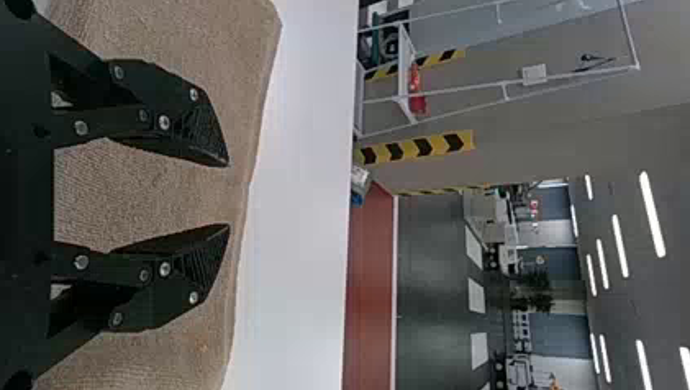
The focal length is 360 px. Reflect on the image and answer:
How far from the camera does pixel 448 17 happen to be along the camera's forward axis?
7.682 ft

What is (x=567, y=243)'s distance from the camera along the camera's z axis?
12556mm

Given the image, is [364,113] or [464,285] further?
[464,285]

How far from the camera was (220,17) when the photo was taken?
12.92 inches

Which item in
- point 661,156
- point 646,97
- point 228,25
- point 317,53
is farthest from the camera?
point 661,156

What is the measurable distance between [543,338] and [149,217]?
14917 mm

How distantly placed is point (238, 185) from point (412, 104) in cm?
193.3

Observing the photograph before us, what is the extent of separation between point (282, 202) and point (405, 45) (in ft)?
6.752

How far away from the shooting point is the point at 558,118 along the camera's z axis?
1.884 metres

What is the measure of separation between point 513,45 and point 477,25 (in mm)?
275

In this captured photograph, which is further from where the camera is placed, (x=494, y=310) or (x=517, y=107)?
(x=494, y=310)

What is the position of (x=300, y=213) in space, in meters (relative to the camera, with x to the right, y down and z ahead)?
(-0.055, 0.023, 0.442)

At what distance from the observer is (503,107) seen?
2.044 metres

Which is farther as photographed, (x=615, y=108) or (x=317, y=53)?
(x=615, y=108)

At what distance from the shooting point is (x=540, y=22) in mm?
2122

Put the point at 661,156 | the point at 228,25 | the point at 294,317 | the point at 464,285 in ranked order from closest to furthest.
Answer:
the point at 228,25 → the point at 294,317 → the point at 661,156 → the point at 464,285

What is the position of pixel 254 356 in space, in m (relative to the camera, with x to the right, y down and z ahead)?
(-0.088, 0.157, 0.346)

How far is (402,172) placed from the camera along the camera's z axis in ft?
8.445

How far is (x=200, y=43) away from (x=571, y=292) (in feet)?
49.559

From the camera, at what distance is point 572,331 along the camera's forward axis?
1207.9cm

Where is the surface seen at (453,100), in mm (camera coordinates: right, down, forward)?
(683, -595, 2229)

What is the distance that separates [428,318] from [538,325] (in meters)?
11.060

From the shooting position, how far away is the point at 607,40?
1.907 m
